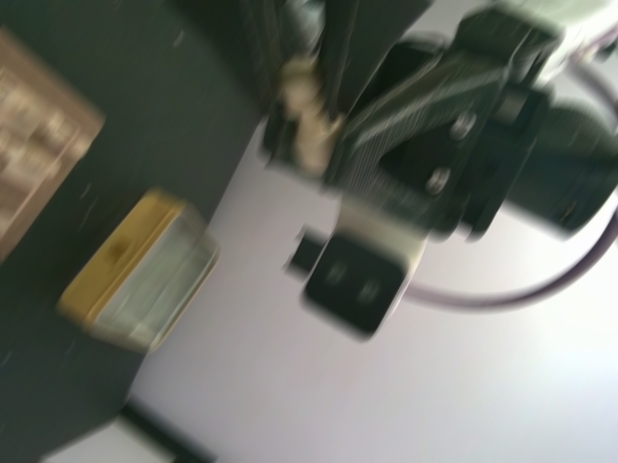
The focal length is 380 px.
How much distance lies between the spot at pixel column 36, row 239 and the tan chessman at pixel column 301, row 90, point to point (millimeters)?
Somewhere around 406mm.
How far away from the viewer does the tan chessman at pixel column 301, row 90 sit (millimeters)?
Depth: 83mm.
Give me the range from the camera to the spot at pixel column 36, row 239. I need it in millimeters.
Roughly 377mm.
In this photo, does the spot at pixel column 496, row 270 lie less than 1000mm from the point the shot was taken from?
yes
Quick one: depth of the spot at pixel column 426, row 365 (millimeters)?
Roughly 644mm.
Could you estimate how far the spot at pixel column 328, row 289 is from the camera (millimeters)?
About 188mm from the camera.
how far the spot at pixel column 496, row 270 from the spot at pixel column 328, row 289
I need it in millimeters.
I'd say 537mm.
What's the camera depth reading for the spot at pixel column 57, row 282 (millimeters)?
Around 425mm.
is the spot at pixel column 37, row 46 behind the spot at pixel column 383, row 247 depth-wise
yes
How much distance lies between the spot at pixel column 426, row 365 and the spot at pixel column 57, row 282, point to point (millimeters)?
~559mm
